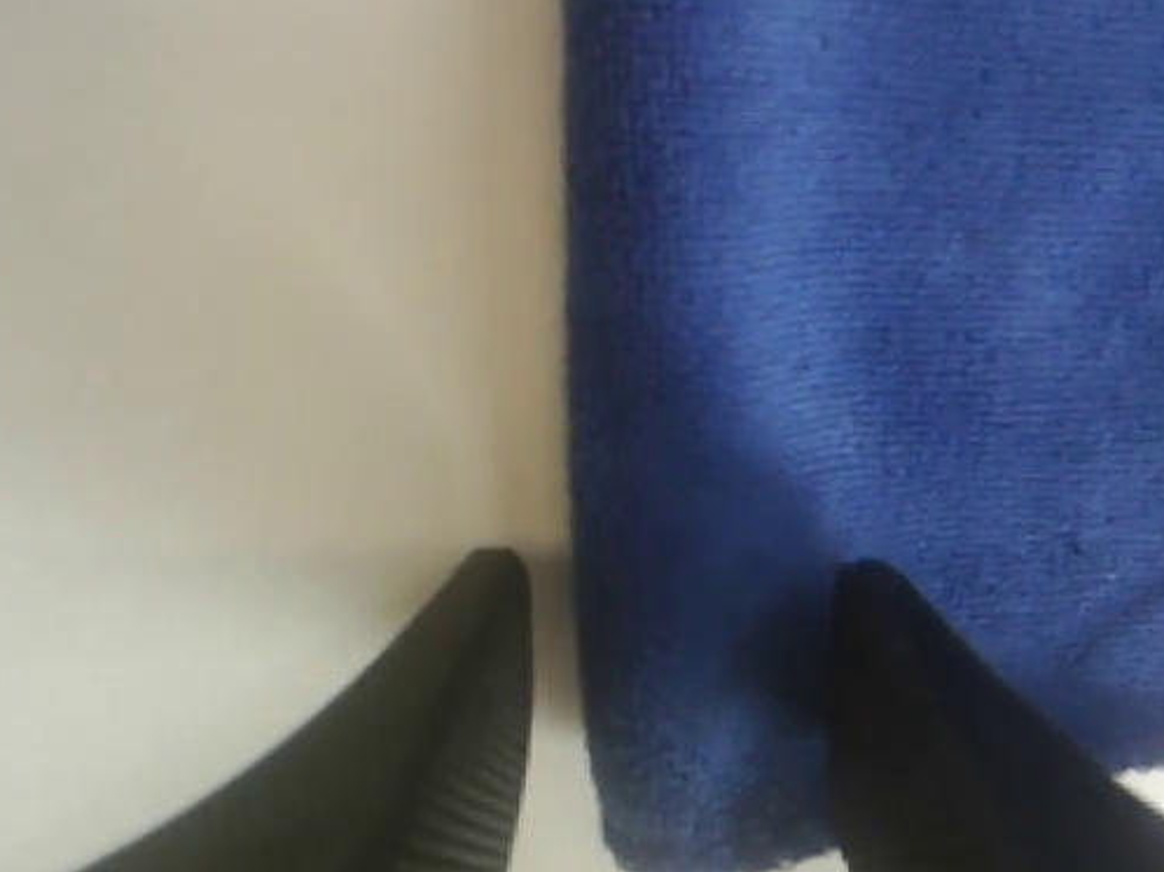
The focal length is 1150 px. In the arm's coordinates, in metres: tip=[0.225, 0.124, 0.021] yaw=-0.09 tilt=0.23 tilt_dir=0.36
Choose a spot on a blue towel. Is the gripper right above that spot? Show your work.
Blue towel: pixel (1003, 148)
Where the gripper would land: (662, 611)
Offset right in the image ≈ 0.040 m
Offset up in the image ≈ 0.051 m
Image right, in the arm's axes = (cos(yaw), sin(yaw)) = (cos(-0.09), sin(-0.09)) = (0.996, -0.090)
Image up, in the arm's axes = (-sin(yaw), cos(yaw)) = (0.090, 0.996)
Move = offset right × image right + offset up × image up = 0.040 × (0.996, -0.090) + 0.051 × (0.090, 0.996) = (0.044, 0.047) m
Goal = tip + move = (0.225, 0.124) + (0.044, 0.047) = (0.269, 0.171) m
Length of the move = √(0.044² + 0.047²) = 0.064 m
Lined up (within 0.02 m)? 0.064 ≥ 0.02, so no
